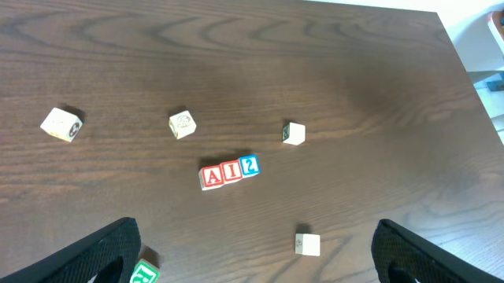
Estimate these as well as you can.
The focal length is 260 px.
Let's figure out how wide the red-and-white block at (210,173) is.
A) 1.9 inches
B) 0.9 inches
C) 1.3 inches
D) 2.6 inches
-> C)
